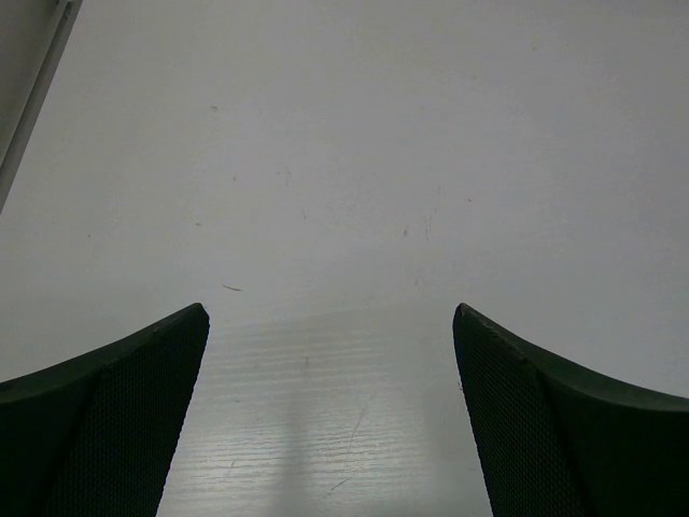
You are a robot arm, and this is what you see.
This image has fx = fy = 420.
In the comparison between pixel <220, 213> and pixel <556, 49>, the closer to the camera is pixel <220, 213>.
In the comparison between pixel <266, 432> and pixel <158, 228>, the closer to the camera is pixel <266, 432>.
In the comparison between pixel <128, 333> and pixel <457, 120>, the closer to the camera is pixel <128, 333>.
The vector from pixel <220, 213> to pixel <213, 184> has a length of 0.03 metres.
The photo places pixel <213, 184> at a depth of 0.31 metres.
A straight line from pixel <128, 333> to pixel <266, 432> would be 0.11 metres long.
